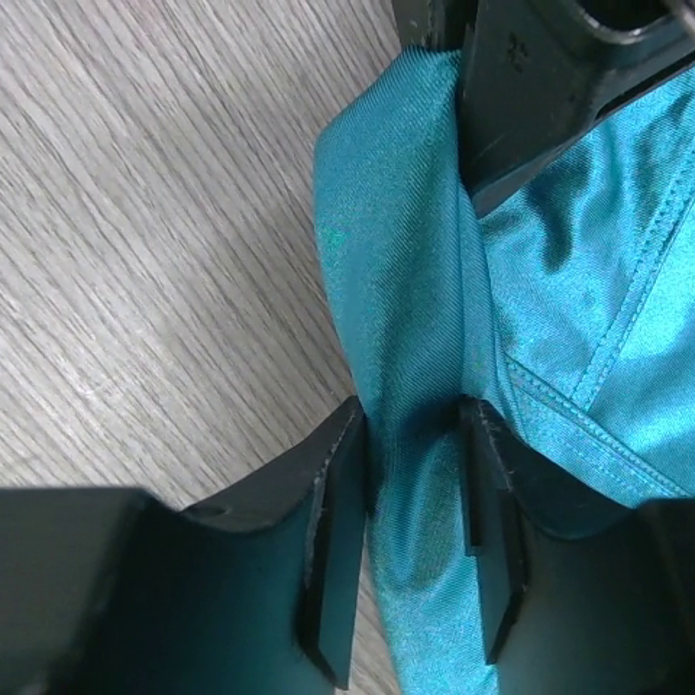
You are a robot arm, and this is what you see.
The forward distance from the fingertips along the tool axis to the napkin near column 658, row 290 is 1.5 in.
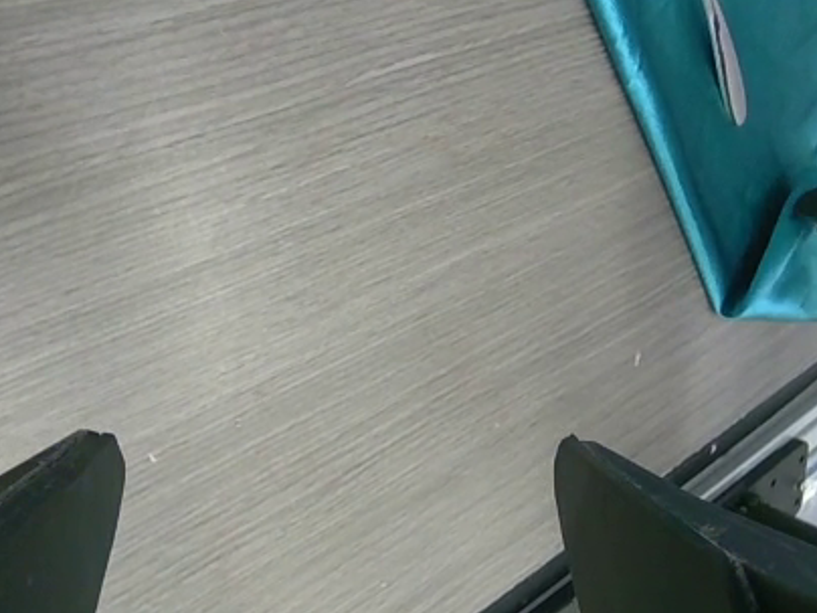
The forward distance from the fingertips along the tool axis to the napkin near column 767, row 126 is 11.9 in.
